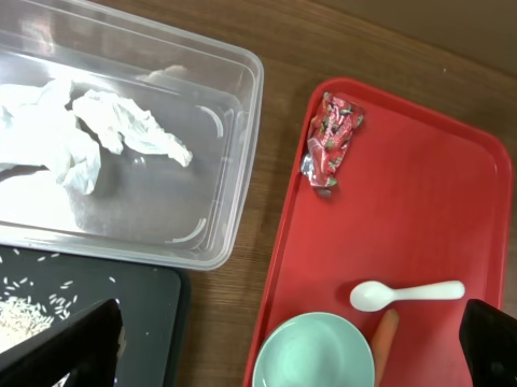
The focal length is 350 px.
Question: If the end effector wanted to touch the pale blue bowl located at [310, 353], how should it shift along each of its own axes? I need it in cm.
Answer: right by 1.7 cm; down by 23.0 cm; forward by 17.7 cm

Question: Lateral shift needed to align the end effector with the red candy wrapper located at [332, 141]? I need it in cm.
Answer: right by 4.3 cm

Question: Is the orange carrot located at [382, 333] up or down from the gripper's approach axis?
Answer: down

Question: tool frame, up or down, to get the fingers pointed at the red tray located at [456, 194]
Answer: down

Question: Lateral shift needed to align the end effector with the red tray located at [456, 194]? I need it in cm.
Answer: right by 21.2 cm

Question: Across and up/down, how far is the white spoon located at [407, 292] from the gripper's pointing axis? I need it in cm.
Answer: right by 13.0 cm; down by 20.6 cm

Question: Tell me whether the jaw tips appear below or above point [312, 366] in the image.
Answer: above

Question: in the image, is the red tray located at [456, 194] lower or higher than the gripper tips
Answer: higher

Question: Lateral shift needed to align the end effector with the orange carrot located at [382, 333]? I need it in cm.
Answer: right by 9.6 cm

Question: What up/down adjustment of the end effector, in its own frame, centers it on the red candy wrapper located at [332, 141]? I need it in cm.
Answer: down by 5.0 cm

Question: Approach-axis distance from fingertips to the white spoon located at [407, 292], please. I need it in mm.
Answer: 239 mm

